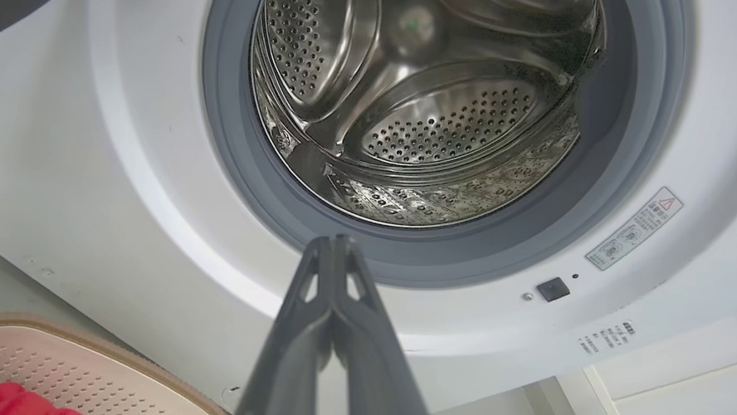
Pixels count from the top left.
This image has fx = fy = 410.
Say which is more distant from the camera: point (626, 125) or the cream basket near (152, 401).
cream basket near (152, 401)

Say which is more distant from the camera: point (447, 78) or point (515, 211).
point (447, 78)

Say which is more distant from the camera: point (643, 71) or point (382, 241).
point (382, 241)

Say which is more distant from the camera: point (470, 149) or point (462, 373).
point (470, 149)

